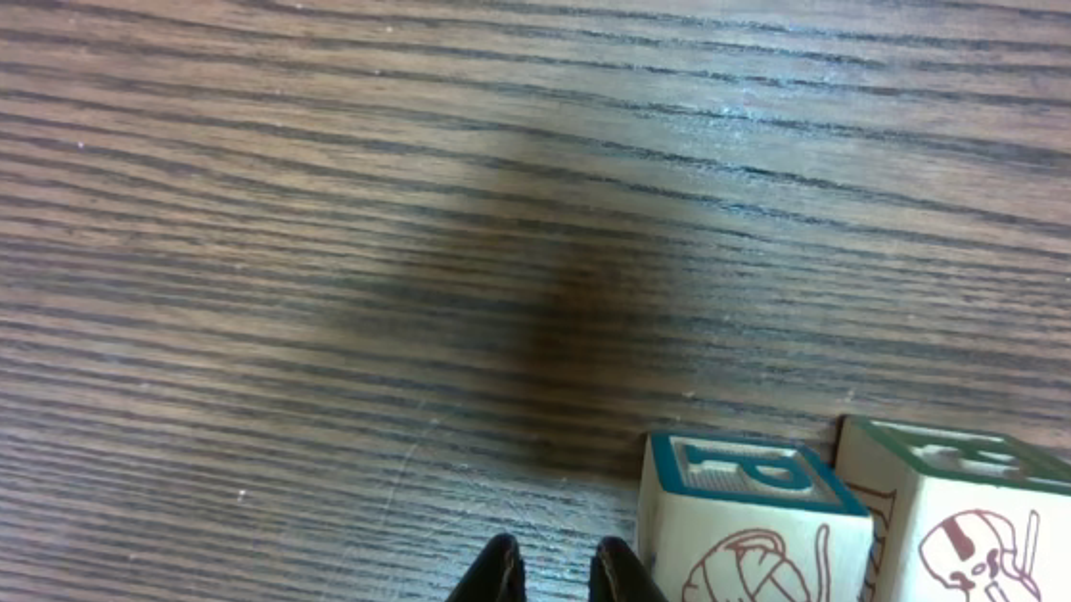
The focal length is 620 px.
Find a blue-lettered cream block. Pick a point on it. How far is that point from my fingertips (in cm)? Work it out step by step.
Where the fingertips would meet: pixel (552, 571), depth ~ 9.5 cm
Blue-lettered cream block: pixel (753, 524), depth ~ 8.4 cm
Ahead = object depth - fingertip depth = 8.4 - 9.5 = -1.1 cm
Right of the fingertips ~ 2.7 cm
Down from the fingertips ~ -1.0 cm
Total distance = sqrt(ahead**2 + right**2 + down**2) = sqrt((-1.1)**2 + 2.7**2 + (-1.0)**2) = 3.1 cm
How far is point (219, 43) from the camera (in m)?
0.110
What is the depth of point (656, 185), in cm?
10.7
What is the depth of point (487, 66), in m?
0.106
